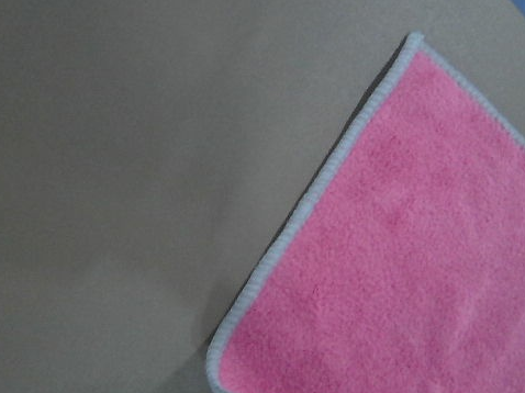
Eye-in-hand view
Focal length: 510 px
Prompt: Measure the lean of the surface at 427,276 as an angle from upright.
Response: 87°.

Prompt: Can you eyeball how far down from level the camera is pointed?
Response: 69°.

